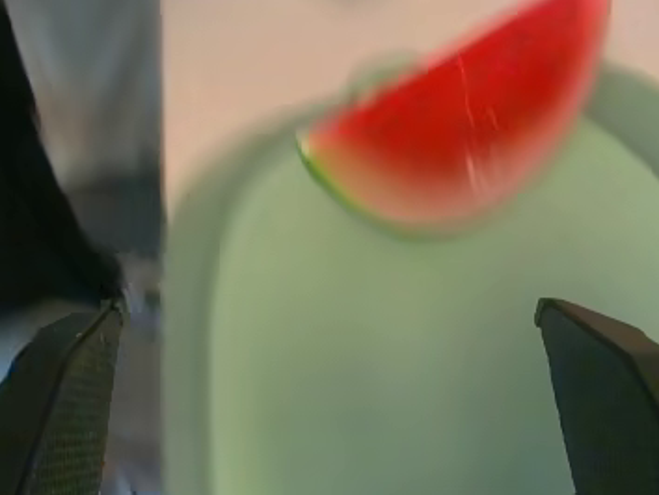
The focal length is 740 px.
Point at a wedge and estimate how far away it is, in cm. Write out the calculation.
Position in the image: (473, 103)
Opposite edges: (347, 197), (602, 47)
Apparent span = √((602 - 347)² + (197 - 47)²) = 296 px
Real span ≈ 10.8 cm
Distance from the camera = focal length × real span / apparent span = 740 × 10.8 / 296 = 27.0 cm
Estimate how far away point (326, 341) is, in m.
0.260
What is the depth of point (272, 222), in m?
0.294
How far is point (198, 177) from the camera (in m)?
0.322
